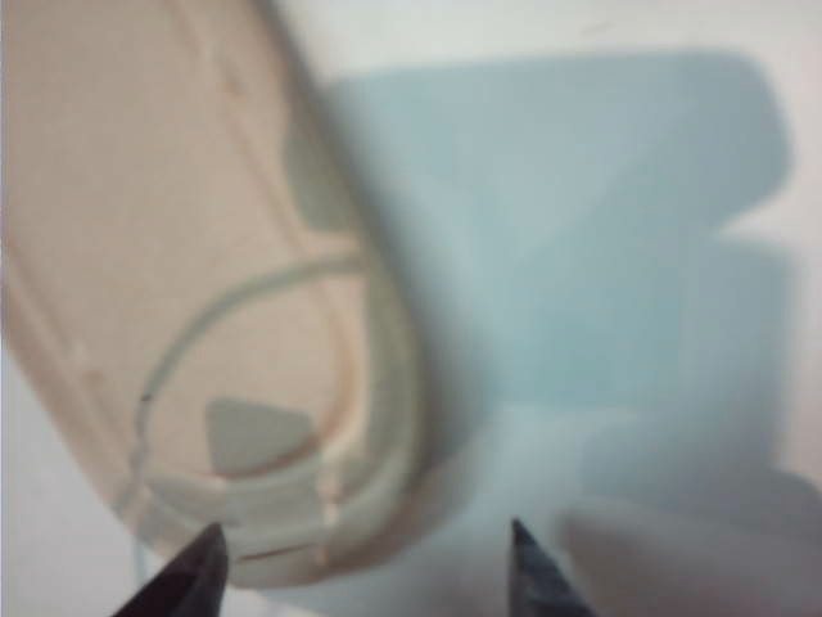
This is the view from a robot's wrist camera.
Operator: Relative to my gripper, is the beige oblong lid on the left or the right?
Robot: Left.
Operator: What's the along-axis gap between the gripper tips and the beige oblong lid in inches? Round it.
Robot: 2 in.
